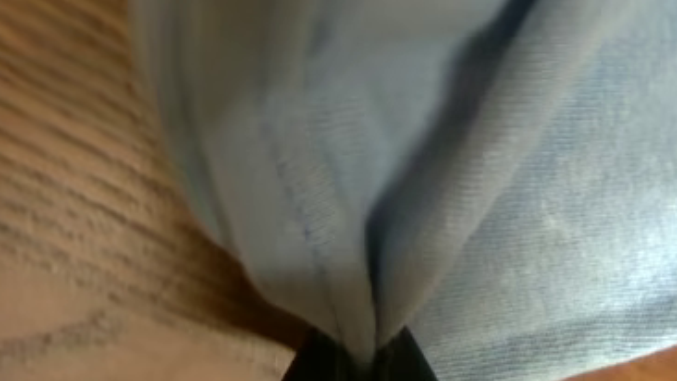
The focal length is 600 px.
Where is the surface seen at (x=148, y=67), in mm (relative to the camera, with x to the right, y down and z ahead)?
(-25, -17, 80)

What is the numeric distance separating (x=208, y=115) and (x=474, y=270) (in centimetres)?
4.7

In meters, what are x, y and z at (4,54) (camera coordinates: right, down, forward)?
(-0.044, -0.018, 0.080)

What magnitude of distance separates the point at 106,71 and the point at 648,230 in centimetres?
8.4

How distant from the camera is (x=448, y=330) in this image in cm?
9.9

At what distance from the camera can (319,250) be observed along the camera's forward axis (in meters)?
0.090

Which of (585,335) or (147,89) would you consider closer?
(147,89)

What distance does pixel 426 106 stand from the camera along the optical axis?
8.3cm

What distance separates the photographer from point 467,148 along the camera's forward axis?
0.085 meters

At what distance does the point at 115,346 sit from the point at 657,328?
3.53 inches

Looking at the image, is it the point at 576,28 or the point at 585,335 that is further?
the point at 585,335

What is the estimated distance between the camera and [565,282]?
0.316 ft

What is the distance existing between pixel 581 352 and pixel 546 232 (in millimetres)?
26

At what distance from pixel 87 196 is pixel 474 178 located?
0.183 ft

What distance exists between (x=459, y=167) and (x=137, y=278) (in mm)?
51

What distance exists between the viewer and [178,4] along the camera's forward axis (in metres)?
0.076

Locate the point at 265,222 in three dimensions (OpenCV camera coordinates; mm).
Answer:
(-10, 4, 88)

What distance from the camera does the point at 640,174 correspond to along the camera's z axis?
8.9cm

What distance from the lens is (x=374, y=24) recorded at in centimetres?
7.7

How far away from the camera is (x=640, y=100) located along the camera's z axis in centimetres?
8.4
